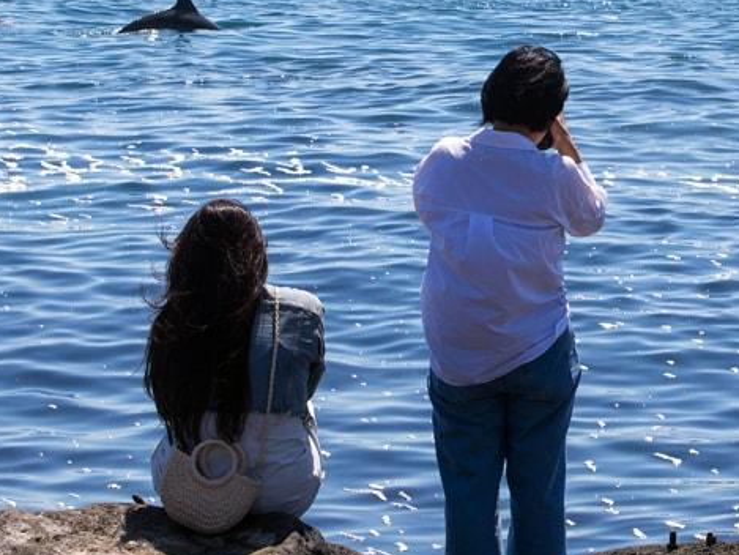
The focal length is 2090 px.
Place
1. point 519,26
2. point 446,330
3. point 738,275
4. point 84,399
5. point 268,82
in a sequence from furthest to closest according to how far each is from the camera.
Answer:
point 519,26, point 268,82, point 738,275, point 84,399, point 446,330

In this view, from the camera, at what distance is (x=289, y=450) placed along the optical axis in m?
7.31

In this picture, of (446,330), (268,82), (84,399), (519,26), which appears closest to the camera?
(446,330)

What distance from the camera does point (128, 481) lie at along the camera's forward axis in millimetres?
11567

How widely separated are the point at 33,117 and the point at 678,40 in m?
10.3

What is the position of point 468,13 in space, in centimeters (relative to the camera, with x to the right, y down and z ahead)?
(154, -410, 3234)

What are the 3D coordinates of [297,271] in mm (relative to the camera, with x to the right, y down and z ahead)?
(-550, -44, 16018)

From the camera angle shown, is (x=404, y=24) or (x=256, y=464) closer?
(x=256, y=464)

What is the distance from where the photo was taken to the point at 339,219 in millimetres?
17715

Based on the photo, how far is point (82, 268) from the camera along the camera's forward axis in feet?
52.7

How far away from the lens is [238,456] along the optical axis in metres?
7.22

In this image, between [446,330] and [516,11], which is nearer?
[446,330]

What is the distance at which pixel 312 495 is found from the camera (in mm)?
7351

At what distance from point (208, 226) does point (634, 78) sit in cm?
1907

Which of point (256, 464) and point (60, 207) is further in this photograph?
point (60, 207)

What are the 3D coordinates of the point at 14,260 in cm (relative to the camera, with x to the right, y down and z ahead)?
(-273, -13, 1633)

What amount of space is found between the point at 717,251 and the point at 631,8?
16844mm

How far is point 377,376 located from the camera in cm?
1346

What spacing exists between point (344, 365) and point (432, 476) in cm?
214

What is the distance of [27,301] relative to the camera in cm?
1518

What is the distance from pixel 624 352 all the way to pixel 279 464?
22.7 feet

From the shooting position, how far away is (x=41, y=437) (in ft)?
40.4

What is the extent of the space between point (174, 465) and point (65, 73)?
64.4 feet
